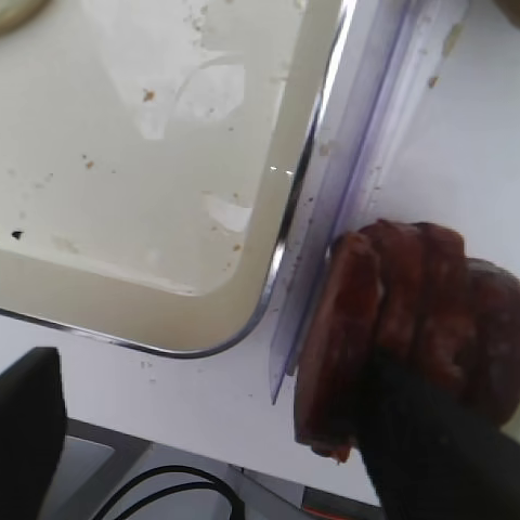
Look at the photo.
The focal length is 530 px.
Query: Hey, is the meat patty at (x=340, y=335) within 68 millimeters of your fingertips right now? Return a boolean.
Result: true
